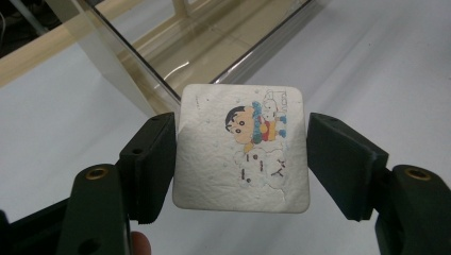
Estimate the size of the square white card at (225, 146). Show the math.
Physical size ≈ 5.1 cm
Opposite edges: (177, 145), (306, 150)
Size in the image = √((306 - 177)² + (150 - 145)²) = 129 px
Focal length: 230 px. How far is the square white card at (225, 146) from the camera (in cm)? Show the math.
Depth = focal length · physical size / size in the image = 230 · 5.1 / 129 = 9.1 cm
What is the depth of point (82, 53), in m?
0.290
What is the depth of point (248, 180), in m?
0.087
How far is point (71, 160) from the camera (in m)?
0.213
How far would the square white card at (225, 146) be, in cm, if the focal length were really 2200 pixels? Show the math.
Depth = focal length · physical size / size in the image = 2200 · 5.1 / 129 = 87.0 cm
